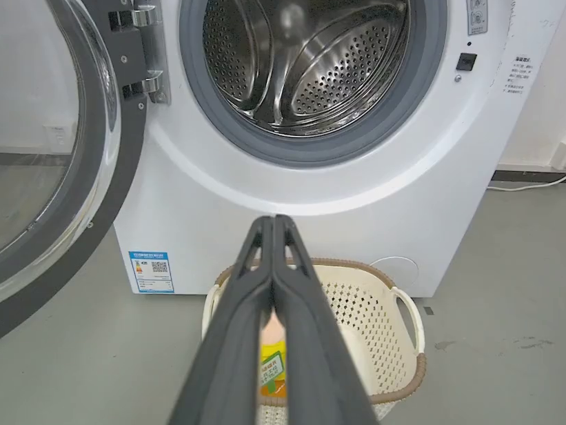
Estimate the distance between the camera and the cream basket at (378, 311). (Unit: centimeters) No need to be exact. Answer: 59cm
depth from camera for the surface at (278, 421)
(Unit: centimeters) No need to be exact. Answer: 43cm
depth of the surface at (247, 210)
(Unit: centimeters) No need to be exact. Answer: 55cm
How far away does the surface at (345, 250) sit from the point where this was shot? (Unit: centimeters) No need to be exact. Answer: 61cm
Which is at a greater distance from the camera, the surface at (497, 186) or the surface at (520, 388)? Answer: the surface at (497, 186)
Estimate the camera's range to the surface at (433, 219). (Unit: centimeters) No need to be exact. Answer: 57cm
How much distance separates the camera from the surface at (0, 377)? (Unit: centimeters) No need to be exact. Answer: 54cm
